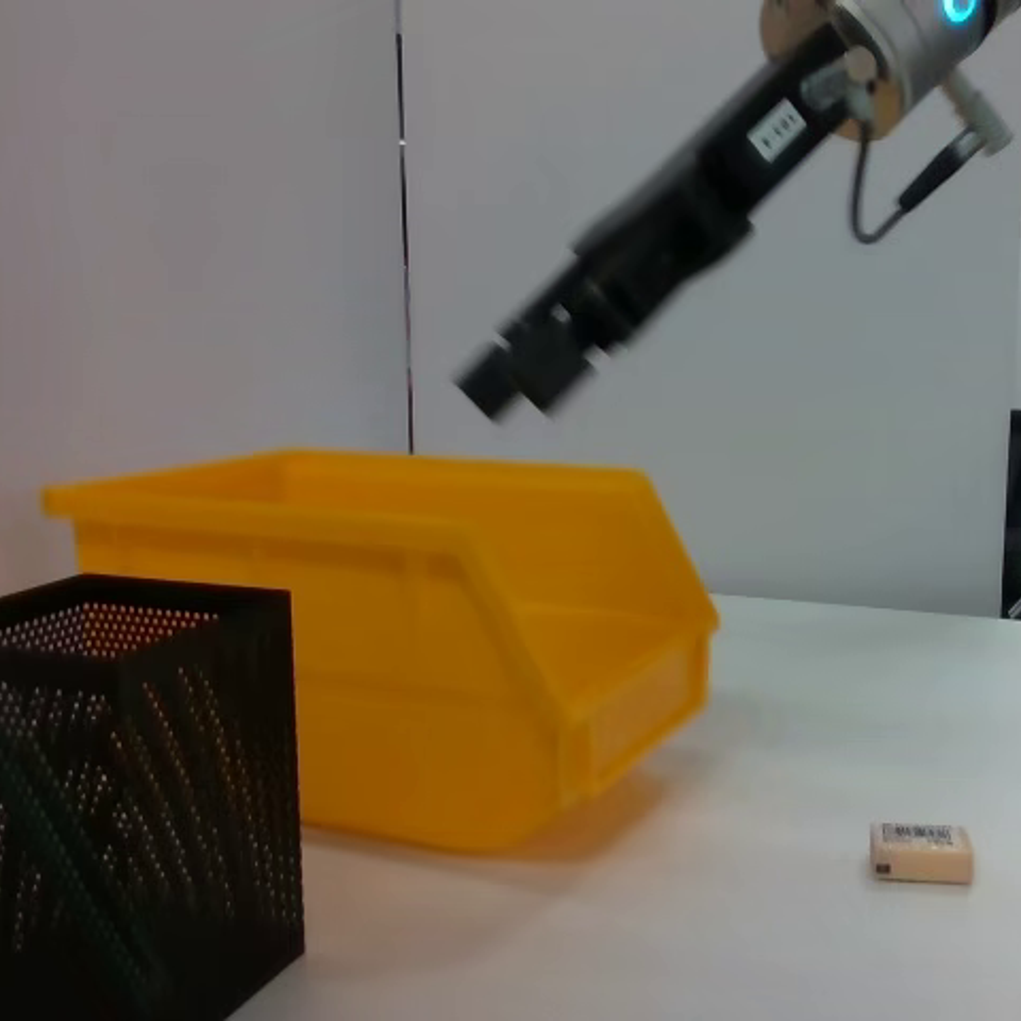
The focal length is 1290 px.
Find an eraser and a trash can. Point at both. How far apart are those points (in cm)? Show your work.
Eraser: pixel (924, 851), depth ≈ 43.3 cm
Trash can: pixel (407, 620), depth ≈ 43.2 cm
Gap in the image plane ≈ 18.8 cm
Depth gap = 43.3 - 43.2 = 0.1 cm
Straight-line distance = sqrt(gap in the image plane^2 + depth gap^2) = sqrt(18.8^2 + 0.1^2) = 18.8 cm
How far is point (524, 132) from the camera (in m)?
0.85
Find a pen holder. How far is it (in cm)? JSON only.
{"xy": [130, 809], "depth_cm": 32.0}
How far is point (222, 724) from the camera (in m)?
0.34
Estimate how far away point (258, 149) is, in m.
0.73
